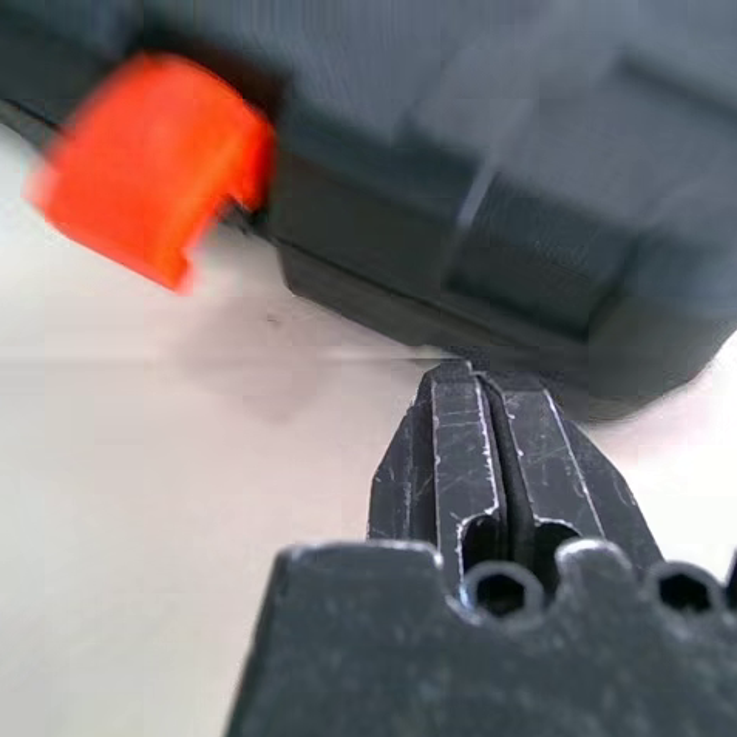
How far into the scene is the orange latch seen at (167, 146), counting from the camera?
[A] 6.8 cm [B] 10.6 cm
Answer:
B
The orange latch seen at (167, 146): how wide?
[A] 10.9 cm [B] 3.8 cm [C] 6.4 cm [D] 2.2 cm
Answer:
B
